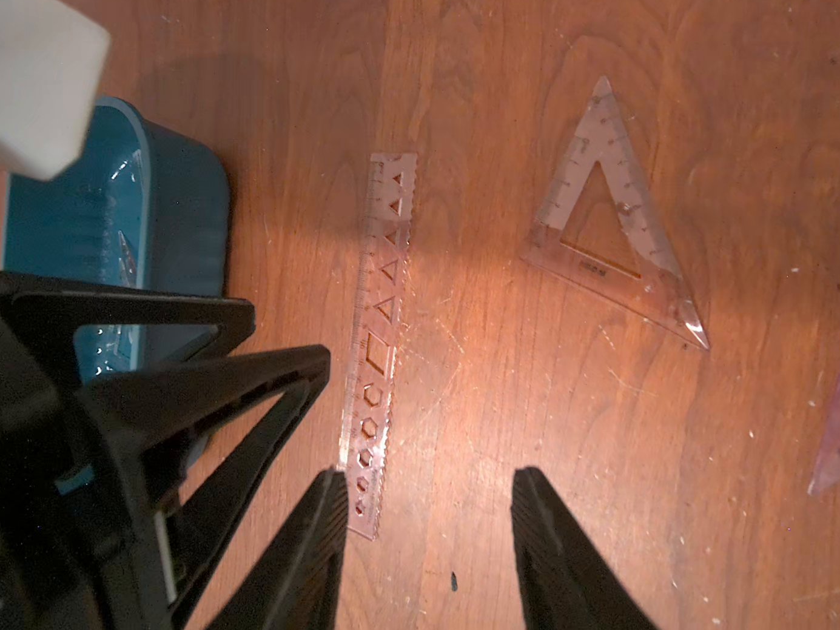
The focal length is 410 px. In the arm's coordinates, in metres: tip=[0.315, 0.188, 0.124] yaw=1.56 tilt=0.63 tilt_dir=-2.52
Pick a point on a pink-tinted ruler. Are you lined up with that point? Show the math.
Pink-tinted ruler: pixel (392, 167)
Going straight down, the gripper lands at: (530, 385)
Offset right in the image ≈ -0.076 m
Offset up in the image ≈ 0.106 m
Image right, in the arm's axes = (cos(yaw), sin(yaw)) = (cos(1.56), sin(1.56)) = (0.011, 1.000)
Image up, in the arm's axes = (-sin(yaw), cos(yaw)) = (-1.000, 0.011)
Move = offset right × image right + offset up × image up = -0.076 × (0.011, 1.000) + 0.106 × (-1.000, 0.011) = (-0.107, -0.075) m
Target = tip + move = (0.315, 0.188) + (-0.107, -0.075) = (0.208, 0.113) m
Distance to move = √((-0.107)² + (-0.075)²) = 0.131 m
Lined up (within 0.02 m)? 0.131 ≥ 0.02, so no
